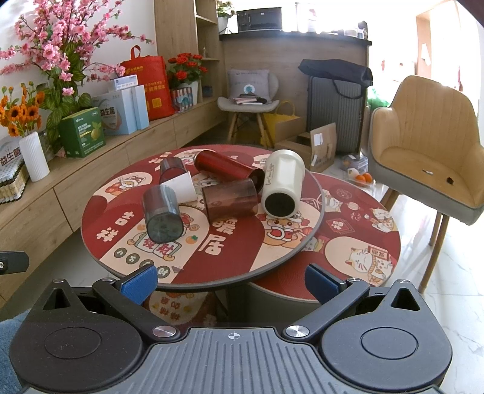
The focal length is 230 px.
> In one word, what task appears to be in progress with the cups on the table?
Unclear
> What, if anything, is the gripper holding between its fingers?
The gripper is not holding anything between its fingers.
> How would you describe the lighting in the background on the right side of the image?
Very bright and overexposed
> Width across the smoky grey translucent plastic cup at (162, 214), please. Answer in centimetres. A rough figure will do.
approximately 6 centimetres
